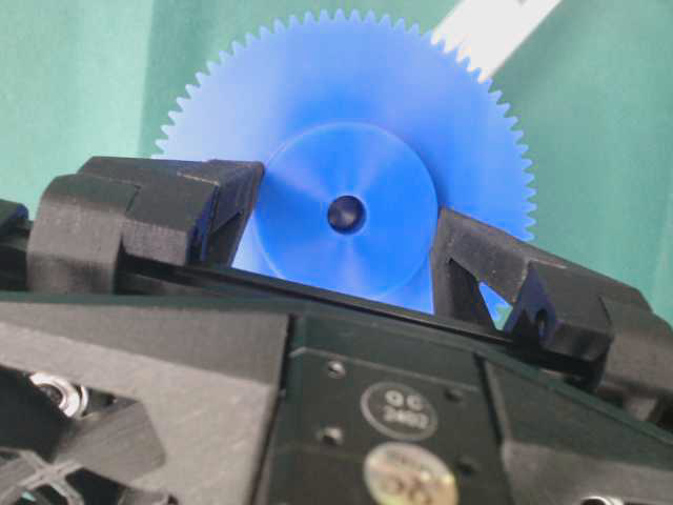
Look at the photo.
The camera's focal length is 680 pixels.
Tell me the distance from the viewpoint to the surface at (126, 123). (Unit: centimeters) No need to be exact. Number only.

27

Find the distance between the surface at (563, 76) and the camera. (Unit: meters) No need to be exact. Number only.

0.27

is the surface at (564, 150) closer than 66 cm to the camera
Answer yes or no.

Yes.

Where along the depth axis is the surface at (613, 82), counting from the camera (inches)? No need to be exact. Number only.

11

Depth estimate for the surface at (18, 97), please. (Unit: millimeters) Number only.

271

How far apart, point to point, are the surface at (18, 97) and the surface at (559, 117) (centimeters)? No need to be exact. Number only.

22

